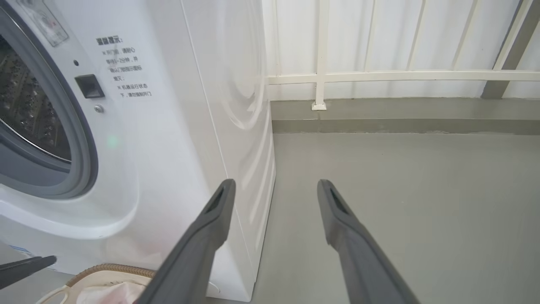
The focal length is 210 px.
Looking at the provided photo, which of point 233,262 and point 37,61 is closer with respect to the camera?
point 37,61

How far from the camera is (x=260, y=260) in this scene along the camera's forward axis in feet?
1.622

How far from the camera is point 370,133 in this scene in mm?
905

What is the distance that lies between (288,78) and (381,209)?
2.055ft

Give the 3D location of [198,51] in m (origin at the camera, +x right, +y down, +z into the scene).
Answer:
(-0.061, -0.089, 0.185)

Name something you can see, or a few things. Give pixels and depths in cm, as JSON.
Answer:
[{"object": "white railing", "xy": [320, 76], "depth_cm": 87.3}]

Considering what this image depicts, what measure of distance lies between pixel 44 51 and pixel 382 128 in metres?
1.019

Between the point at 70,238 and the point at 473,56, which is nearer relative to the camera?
the point at 70,238

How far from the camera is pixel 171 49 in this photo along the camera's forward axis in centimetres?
15.3

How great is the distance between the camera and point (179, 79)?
16.4cm

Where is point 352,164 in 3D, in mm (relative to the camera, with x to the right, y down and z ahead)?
(323, 51, 765)

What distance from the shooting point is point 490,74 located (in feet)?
2.668

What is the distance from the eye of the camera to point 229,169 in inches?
10.66

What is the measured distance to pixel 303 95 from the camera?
1.006m

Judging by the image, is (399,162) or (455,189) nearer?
(455,189)

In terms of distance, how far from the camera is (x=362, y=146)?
840 millimetres

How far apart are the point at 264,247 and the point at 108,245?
32.9 cm

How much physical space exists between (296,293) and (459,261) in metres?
0.382
